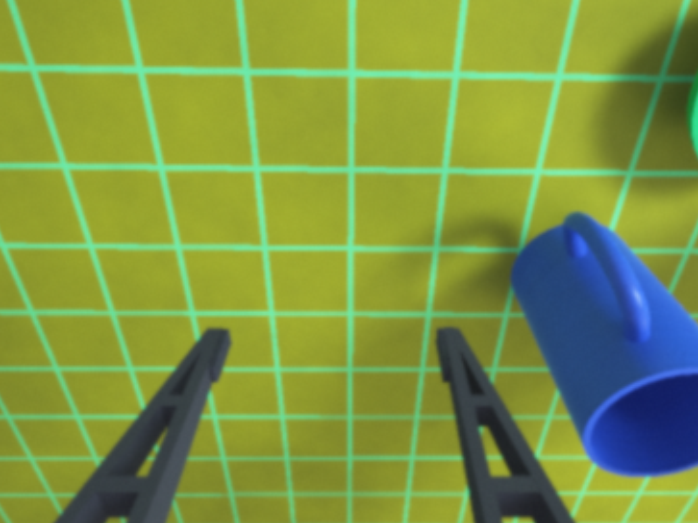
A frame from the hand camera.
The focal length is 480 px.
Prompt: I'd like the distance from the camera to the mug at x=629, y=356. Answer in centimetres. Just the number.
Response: 19.6

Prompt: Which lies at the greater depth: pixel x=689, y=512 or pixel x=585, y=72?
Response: pixel x=689, y=512

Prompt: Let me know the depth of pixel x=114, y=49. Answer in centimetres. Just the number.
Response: 22.4

